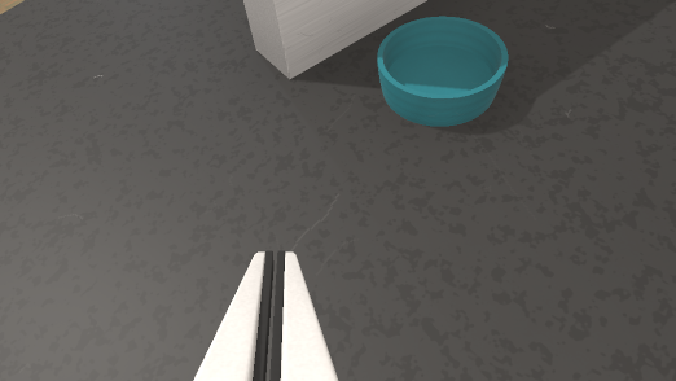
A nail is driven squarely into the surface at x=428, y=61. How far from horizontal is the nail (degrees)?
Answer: 90
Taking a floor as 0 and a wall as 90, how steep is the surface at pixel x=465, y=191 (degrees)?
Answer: 0
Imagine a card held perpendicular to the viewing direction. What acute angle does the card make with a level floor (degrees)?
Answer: 36
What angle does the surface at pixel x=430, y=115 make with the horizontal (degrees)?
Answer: 82
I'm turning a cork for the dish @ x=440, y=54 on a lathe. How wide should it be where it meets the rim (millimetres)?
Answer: 50
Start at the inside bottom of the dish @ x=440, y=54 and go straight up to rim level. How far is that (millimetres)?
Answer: 14
